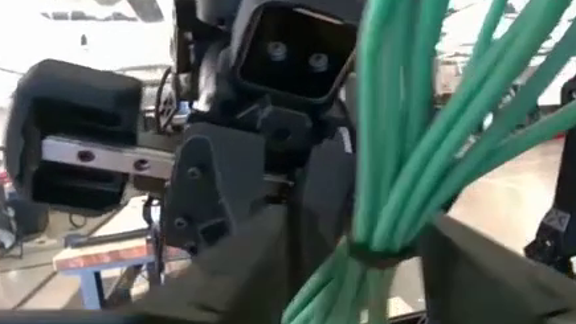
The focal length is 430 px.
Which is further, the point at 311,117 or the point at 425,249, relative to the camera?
the point at 311,117

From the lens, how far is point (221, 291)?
0.214 ft

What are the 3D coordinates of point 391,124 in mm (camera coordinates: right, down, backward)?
(23, -8, -95)

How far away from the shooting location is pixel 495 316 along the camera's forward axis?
69mm

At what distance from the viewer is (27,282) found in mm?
4137

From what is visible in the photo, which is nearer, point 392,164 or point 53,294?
point 392,164

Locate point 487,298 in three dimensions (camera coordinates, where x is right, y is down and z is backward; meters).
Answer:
(0.034, 0.023, -0.071)

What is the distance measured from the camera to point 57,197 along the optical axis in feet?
0.567

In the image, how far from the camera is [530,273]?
0.223ft

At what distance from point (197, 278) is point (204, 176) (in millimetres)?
95

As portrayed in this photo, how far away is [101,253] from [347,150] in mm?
1710

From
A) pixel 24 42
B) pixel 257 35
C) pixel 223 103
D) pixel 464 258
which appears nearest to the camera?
pixel 464 258

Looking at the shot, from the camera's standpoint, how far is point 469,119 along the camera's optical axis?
8.9cm

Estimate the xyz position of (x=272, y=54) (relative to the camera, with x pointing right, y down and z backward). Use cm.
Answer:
(-0.6, -4.3, -17.3)

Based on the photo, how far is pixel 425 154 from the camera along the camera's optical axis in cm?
9.5

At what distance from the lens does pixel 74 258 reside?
5.453 feet

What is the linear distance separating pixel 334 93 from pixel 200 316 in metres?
0.142

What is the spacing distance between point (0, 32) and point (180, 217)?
594.7 cm

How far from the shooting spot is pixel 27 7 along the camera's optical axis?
4.789 metres

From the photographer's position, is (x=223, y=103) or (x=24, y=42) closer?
(x=223, y=103)

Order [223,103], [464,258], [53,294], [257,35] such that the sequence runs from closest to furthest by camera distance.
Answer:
[464,258]
[257,35]
[223,103]
[53,294]

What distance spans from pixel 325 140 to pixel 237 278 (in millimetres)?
118
